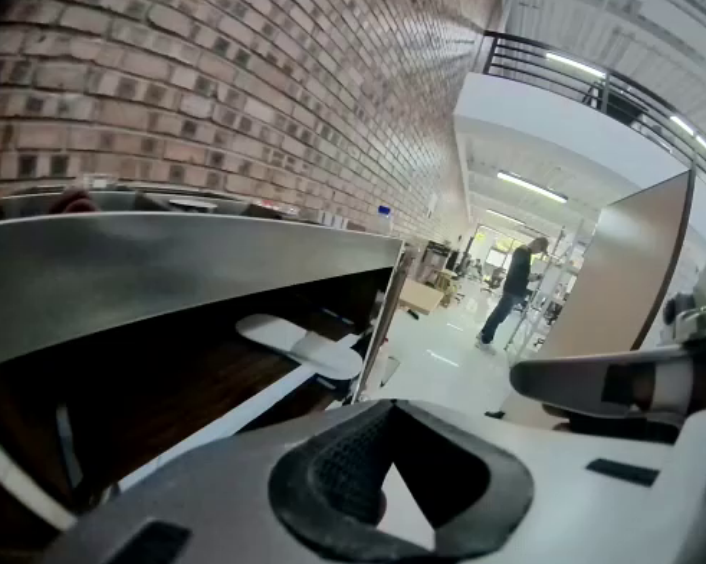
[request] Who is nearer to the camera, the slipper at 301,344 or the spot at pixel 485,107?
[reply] The slipper at 301,344
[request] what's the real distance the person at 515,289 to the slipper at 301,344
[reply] 2.72 m
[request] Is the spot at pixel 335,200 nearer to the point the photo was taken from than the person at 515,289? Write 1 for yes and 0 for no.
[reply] 1
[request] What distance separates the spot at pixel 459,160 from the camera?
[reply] 2.81 m
